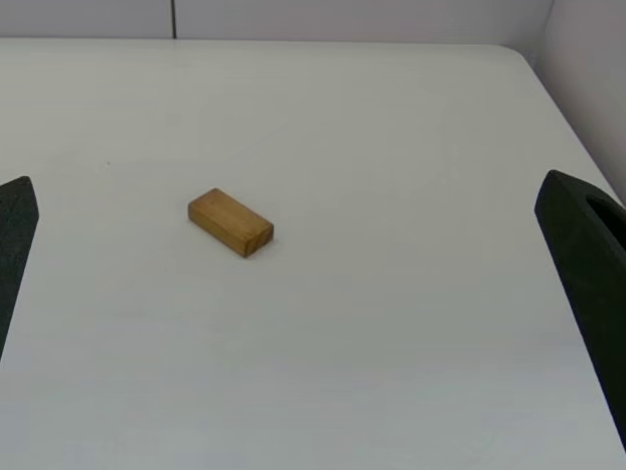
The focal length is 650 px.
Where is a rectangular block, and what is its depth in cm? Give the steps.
Position in the image: (231, 222)
Opposite edges: (197, 198), (265, 246)
Size in the image = √((265 − 197)² + (246 − 198)²) = 83 px
Actual size ≈ 6.0 cm
Distance from the camera = focal length × actual size / size in the image = 650 × 6.0 / 83 = 47.0 cm
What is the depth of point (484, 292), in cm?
41.0
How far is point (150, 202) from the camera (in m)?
0.484
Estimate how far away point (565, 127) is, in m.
0.564
